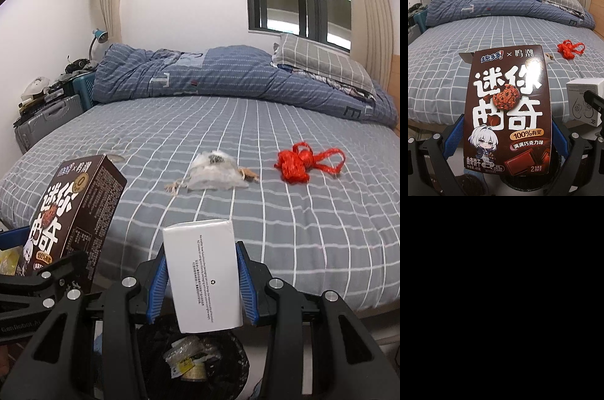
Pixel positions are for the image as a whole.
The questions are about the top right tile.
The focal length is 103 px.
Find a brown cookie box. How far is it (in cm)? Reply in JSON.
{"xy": [506, 105], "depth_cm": 9.9}
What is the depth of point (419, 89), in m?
0.24
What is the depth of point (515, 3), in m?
0.69
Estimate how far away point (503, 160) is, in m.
0.08
